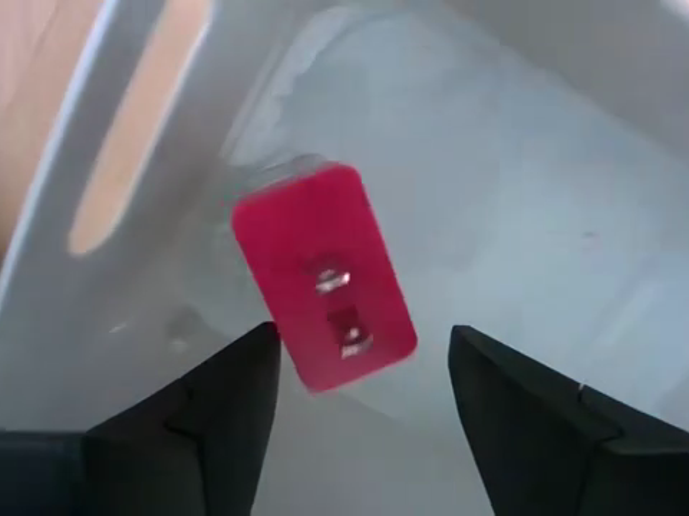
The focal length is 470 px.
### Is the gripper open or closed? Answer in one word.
Open

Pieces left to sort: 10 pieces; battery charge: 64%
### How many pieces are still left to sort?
There are 10 pieces left to sort.

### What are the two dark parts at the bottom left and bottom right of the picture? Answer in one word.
Fingers

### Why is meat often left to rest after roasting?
To help it keep its juices

### Estimate depth: the surface at (56, 56). Write numbers in words.
thirteen centimetres

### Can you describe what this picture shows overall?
A gripper with two dark fingers is held over a pale, greyish container. A flat piece with rounded corners and two shiny metal parts lies inside it, and a light brown surface shows outside the container.

### How much farther from the camera is the surface at (348, 470) than the red plug block at (323, 275)? Write numbers in words.
eight centimetres

